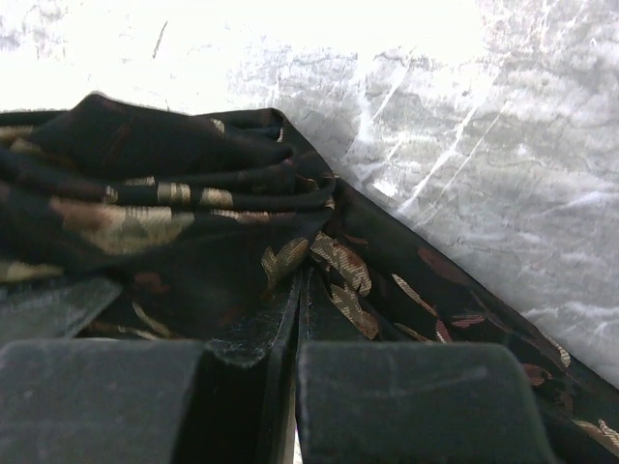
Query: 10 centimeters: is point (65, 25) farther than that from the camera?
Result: Yes.
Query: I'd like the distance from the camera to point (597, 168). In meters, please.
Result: Close to 0.097 meters.
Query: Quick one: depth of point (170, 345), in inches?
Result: Its depth is about 1.3 inches.
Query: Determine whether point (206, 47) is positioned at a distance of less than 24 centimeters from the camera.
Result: Yes.
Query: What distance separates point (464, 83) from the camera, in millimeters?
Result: About 105 millimeters.
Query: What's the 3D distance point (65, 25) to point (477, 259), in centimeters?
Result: Roughly 20.7 centimeters in a straight line.
